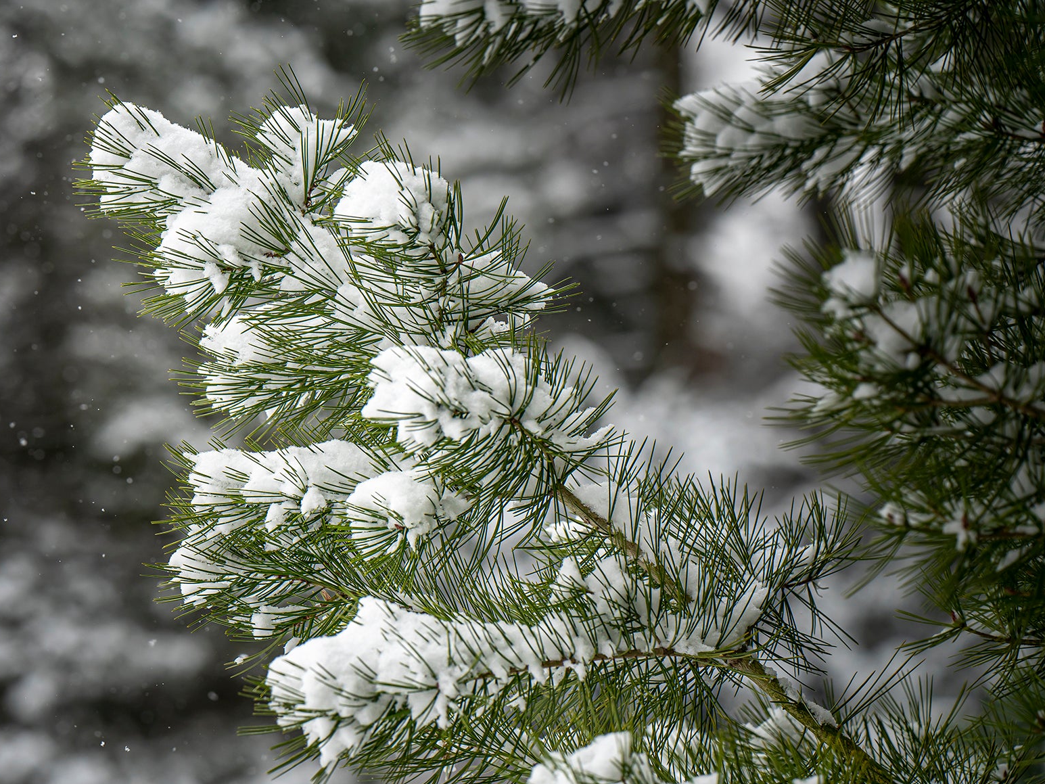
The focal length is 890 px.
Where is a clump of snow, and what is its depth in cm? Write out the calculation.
Position in the image: (476, 653)
Edges: (272, 697), (765, 594)
Apparent size = √((765 − 272)² + (697 − 594)²) = 504 px
Physical size ≈ 26.0 cm
Depth = focal length × physical size / apparent size = 890 × 26.0 / 504 = 45.9 cm
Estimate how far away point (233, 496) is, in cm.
55.4
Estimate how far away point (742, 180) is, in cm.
51.3
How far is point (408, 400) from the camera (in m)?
0.439
